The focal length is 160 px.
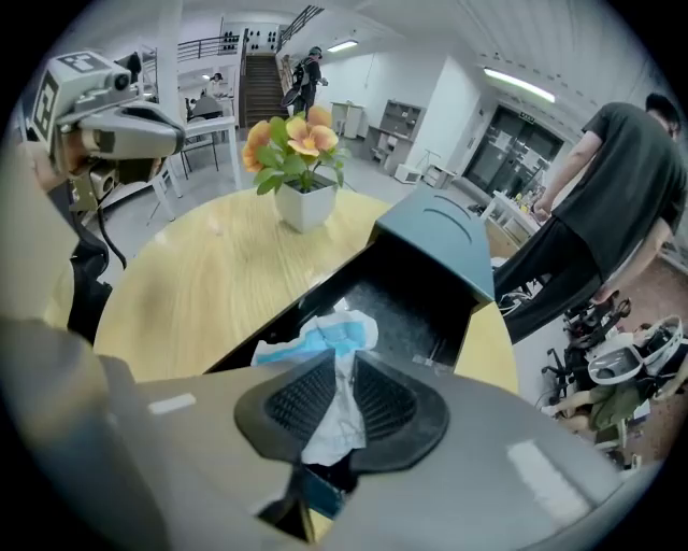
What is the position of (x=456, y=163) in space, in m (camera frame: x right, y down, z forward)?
(2.907, -2.875, 3.391)

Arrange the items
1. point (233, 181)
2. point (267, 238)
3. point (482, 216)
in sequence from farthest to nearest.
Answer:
point (233, 181) → point (482, 216) → point (267, 238)

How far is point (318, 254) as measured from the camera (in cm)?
21.2

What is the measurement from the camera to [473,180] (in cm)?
366.6

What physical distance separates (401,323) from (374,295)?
43 mm

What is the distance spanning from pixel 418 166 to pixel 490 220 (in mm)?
2308

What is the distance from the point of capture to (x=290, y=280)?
0.589 ft

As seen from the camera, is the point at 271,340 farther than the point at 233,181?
No

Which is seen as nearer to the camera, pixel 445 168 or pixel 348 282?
pixel 348 282

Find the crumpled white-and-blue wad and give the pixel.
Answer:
(324,337)

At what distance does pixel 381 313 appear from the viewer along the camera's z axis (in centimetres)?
16.8

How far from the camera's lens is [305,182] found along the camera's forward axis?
17.8cm

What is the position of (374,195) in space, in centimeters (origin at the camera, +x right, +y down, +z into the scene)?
(36.2, -101.6, 206.7)

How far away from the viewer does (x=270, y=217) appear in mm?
239

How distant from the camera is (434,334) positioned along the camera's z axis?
0.164 m

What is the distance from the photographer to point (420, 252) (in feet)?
0.516

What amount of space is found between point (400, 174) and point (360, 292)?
3141mm

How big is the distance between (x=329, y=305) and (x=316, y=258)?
0.071 meters
